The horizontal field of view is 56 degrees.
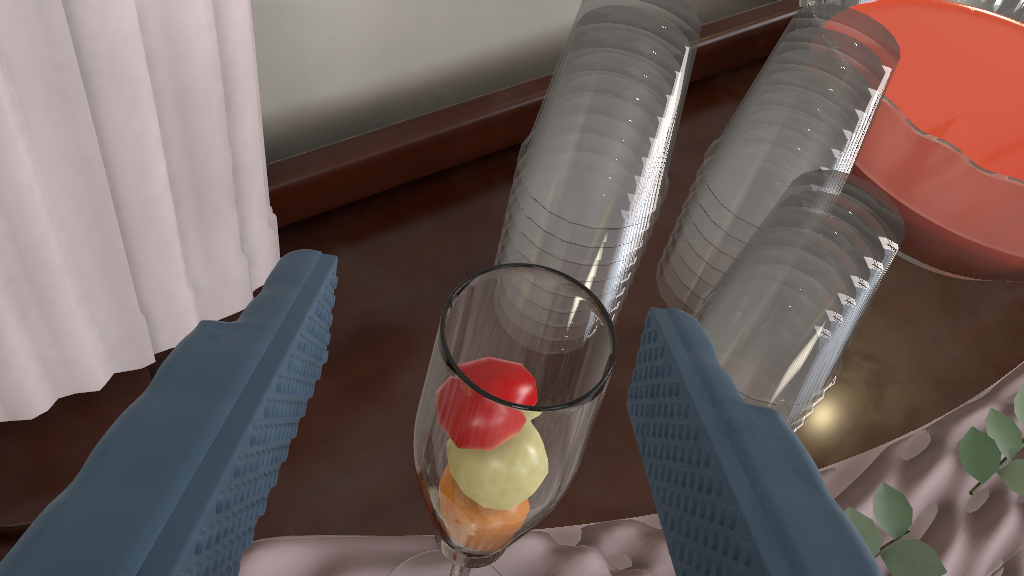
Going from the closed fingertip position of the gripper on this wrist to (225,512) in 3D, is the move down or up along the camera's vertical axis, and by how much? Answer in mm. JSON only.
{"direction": "down", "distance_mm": 18}

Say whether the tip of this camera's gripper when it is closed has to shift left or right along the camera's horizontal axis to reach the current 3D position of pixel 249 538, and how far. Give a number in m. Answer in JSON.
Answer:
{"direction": "left", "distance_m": 0.032}

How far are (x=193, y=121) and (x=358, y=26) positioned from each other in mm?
229

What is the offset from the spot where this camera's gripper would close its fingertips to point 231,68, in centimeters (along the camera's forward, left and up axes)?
(17.4, 10.5, 9.6)

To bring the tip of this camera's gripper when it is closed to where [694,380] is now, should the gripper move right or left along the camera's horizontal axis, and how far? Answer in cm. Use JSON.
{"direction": "right", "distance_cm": 3.8}

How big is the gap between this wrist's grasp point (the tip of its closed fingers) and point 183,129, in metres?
0.221

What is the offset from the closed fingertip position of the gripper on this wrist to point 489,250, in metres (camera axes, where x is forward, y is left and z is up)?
(0.395, 0.008, 0.033)

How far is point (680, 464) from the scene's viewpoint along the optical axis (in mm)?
163

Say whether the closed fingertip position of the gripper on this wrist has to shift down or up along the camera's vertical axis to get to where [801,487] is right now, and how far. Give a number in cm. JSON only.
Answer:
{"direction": "down", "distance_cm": 1.9}

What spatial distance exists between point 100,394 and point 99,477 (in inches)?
16.20

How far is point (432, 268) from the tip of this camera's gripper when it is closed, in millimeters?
382

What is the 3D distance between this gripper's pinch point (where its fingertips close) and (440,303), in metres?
0.366

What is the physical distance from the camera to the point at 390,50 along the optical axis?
0.615 meters

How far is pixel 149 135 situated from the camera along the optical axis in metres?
0.361

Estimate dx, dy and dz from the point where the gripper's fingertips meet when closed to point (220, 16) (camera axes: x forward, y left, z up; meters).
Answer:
(0.153, 0.103, 0.111)

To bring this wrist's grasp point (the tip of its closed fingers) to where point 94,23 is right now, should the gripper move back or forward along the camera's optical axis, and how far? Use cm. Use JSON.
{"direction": "forward", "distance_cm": 10.9}

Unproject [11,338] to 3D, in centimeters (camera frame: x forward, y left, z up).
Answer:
(38.8, 20.0, -2.0)

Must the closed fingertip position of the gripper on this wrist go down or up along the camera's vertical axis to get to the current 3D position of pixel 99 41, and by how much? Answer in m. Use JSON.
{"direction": "up", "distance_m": 0.091}

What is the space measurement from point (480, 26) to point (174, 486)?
570 millimetres

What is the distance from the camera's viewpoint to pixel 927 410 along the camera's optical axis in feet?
1.899
